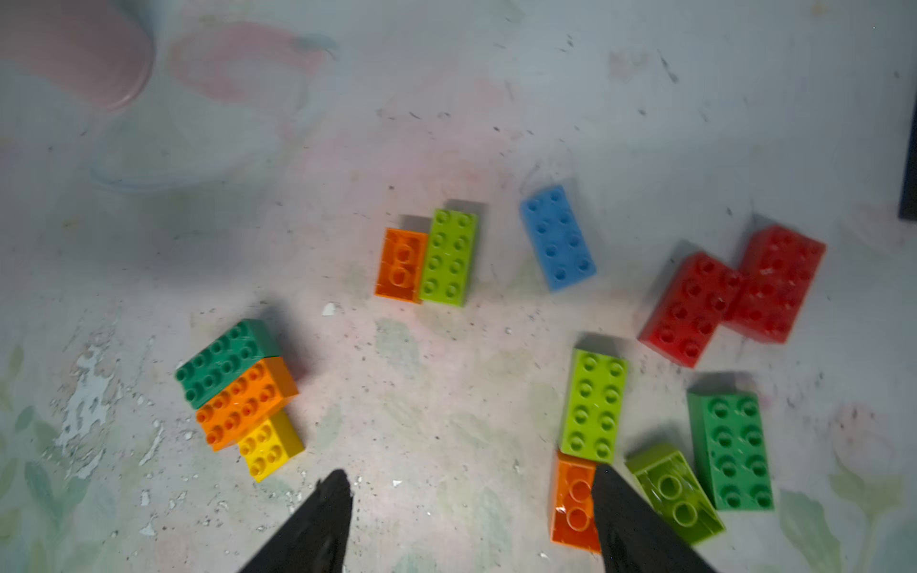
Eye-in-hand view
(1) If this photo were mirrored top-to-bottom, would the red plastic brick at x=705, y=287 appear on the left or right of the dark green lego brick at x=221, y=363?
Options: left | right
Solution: right
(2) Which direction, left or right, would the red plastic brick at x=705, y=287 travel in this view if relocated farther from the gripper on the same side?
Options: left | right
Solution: right
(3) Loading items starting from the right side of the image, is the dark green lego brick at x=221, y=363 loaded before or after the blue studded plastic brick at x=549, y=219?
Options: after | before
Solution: after
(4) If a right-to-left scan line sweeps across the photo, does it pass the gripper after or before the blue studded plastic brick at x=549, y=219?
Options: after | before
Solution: after
